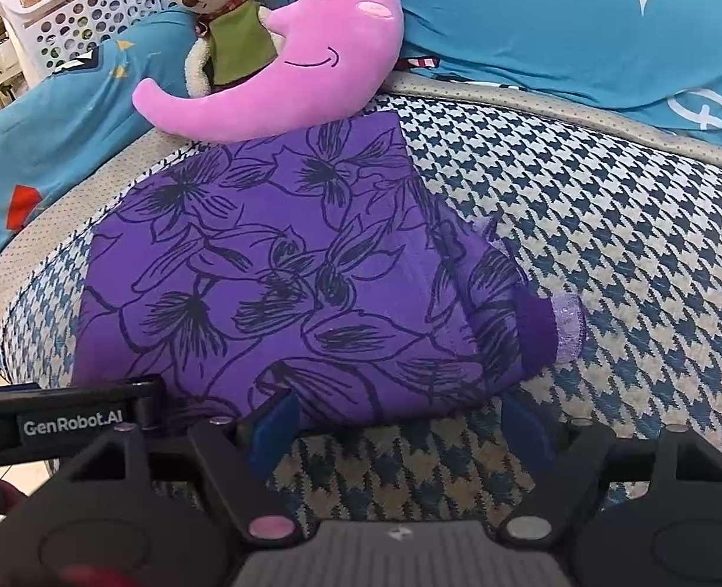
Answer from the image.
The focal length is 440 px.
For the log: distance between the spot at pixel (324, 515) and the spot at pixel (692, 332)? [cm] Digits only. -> 22.2
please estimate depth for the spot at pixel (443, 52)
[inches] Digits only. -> 17.6
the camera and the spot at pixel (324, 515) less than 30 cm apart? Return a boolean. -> true
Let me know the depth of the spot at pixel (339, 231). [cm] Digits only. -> 26.2
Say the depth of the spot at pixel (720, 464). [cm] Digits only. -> 5.8
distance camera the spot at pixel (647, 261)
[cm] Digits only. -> 23.2
